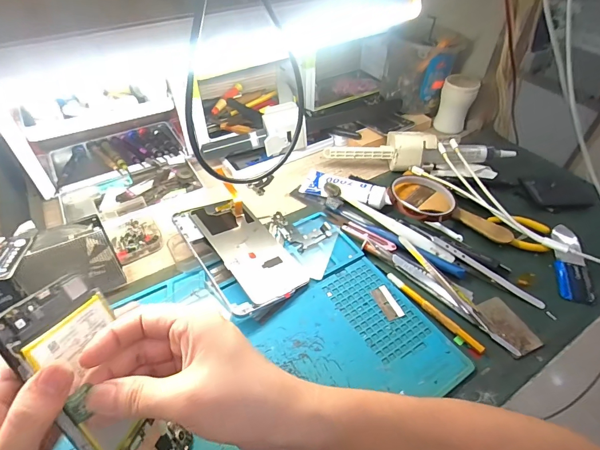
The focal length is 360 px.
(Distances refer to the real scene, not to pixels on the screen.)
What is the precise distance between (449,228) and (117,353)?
385 mm

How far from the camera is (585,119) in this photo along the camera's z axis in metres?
1.23

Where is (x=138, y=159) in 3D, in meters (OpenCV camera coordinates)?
(-0.239, -0.097, 0.536)

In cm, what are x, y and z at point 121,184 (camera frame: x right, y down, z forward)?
(-25.6, -5.9, 52.0)

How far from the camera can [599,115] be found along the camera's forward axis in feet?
3.77

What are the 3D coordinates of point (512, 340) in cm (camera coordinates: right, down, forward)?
(20.8, 11.3, 35.4)

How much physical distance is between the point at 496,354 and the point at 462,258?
10.9cm

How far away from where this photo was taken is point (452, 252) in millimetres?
419

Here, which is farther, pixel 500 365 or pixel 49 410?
pixel 500 365

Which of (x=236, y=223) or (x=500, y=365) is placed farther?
(x=236, y=223)

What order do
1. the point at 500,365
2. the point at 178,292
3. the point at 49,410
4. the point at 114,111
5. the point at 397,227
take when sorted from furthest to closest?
the point at 114,111
the point at 397,227
the point at 178,292
the point at 500,365
the point at 49,410

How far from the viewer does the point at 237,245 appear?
1.358 ft

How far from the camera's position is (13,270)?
0.30 metres

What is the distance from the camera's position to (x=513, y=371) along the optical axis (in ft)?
1.09

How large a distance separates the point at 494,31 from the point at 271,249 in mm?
476

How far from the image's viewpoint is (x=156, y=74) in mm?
485

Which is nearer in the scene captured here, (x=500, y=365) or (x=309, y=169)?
(x=500, y=365)

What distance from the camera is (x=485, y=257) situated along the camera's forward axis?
0.41 meters

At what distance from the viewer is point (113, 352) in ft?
0.75

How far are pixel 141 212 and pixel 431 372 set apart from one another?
15.36 inches

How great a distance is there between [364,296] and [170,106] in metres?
0.37

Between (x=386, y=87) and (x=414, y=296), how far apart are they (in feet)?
1.37

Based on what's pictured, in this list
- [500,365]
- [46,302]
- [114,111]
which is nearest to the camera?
[46,302]
